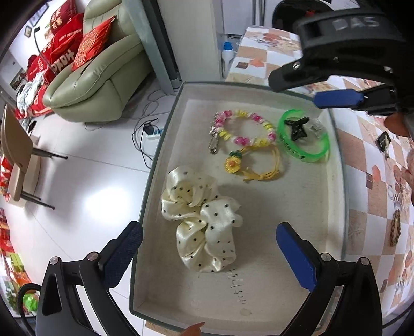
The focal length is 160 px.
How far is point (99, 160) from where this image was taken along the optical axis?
890 millimetres

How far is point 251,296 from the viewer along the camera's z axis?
130 mm

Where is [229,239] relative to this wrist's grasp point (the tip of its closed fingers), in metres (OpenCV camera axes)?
(0.019, 0.023, 0.005)

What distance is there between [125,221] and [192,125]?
0.761 metres

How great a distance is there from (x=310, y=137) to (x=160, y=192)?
0.204 m

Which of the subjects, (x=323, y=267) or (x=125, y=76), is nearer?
(x=323, y=267)

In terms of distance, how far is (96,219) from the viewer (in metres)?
0.770

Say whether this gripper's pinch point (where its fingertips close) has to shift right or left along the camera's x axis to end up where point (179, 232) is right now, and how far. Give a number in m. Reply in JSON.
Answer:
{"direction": "left", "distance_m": 0.026}

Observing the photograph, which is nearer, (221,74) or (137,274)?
(137,274)

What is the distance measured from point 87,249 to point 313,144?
1.178 m

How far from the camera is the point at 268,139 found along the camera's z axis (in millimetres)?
170

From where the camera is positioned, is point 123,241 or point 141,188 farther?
point 141,188

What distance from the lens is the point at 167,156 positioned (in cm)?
17.8

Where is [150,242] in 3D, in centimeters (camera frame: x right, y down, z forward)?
(-6.2, 7.0, 14.9)

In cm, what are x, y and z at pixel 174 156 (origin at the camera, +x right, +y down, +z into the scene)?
(-4.1, -2.3, 18.9)

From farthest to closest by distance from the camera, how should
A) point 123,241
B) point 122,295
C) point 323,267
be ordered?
1. point 122,295
2. point 123,241
3. point 323,267

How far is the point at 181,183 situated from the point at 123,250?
65 millimetres

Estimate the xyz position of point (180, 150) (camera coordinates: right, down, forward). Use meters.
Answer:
(-0.034, -0.032, 0.192)

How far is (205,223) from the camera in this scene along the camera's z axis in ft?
0.438

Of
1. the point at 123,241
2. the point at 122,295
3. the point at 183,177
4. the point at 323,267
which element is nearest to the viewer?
the point at 323,267

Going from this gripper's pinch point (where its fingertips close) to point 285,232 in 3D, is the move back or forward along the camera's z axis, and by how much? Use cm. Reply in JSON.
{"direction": "back", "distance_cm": 3.9}

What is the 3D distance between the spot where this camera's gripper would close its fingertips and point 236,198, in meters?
0.047

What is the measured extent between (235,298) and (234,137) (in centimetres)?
17.7

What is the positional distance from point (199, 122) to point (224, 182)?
0.089m

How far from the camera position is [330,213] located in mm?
145

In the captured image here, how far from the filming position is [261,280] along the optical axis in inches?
5.32

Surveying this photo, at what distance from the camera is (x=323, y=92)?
117 millimetres
